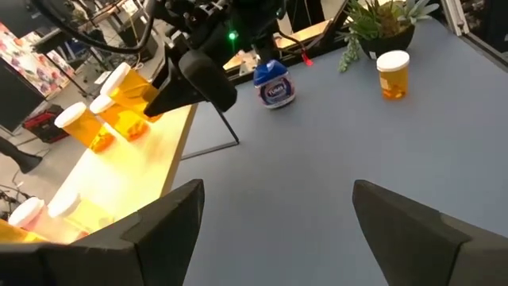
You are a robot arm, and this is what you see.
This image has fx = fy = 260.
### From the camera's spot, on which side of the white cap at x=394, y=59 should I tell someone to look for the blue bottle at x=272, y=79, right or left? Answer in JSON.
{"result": "left"}

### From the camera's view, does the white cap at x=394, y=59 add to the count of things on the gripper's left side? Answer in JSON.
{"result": "no"}

